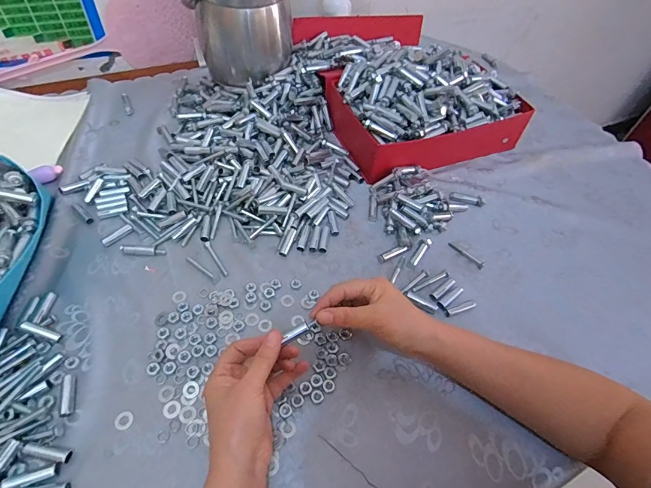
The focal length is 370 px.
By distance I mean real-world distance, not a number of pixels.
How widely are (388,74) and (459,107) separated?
12.5cm

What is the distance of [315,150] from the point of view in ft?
2.013

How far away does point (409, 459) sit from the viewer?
35.7cm

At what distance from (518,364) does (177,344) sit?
0.351 metres

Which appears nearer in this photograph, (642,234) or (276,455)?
(276,455)

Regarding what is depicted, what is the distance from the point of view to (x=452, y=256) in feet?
1.673

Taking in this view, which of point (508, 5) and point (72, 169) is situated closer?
point (72, 169)

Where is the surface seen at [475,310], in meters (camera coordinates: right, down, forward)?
(0.186, 0.082, 0.454)

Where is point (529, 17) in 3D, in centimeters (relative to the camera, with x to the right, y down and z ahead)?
(63.5, -70.6, 114.7)

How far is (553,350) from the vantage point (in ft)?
1.449

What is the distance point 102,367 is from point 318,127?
475 mm

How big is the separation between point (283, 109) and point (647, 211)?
2.007 ft

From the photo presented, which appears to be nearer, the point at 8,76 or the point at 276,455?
the point at 276,455

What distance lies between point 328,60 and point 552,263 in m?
0.506

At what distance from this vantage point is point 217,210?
0.516 meters

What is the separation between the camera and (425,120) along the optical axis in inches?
21.57

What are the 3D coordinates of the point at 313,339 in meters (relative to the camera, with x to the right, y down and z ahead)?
(-0.014, 0.109, 0.421)

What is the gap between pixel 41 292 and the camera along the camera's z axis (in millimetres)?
429

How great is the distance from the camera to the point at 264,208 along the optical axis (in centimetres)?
49.9

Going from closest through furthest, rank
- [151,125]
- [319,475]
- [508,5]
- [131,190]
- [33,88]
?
1. [319,475]
2. [131,190]
3. [151,125]
4. [33,88]
5. [508,5]

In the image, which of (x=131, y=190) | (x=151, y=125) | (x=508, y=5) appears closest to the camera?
(x=131, y=190)

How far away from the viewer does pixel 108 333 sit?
41.1 centimetres

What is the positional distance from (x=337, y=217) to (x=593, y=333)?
358mm
